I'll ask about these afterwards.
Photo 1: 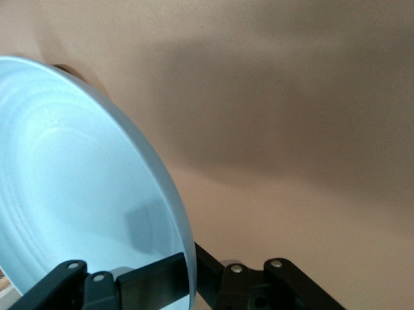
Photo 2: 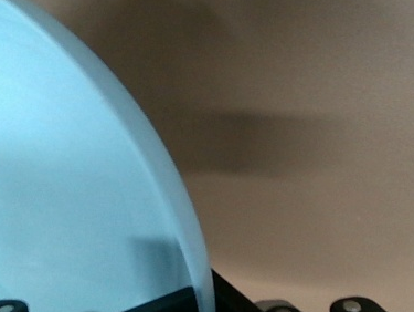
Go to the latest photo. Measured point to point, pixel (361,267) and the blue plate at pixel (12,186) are 20 cm apart.
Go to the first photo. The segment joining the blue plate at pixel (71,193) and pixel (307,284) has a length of 16 cm.
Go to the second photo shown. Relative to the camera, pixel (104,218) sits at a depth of 16 cm.
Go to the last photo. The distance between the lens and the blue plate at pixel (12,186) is 18 cm.
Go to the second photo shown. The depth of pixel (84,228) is 17 cm.
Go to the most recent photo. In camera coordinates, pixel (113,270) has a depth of 17 cm.
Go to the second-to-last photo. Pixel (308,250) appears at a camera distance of 38 cm.
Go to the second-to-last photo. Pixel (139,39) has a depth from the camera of 36 cm.
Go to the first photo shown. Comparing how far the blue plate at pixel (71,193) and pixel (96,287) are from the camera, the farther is the blue plate at pixel (71,193).
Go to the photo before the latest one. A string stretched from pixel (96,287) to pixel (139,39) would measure 35 cm.
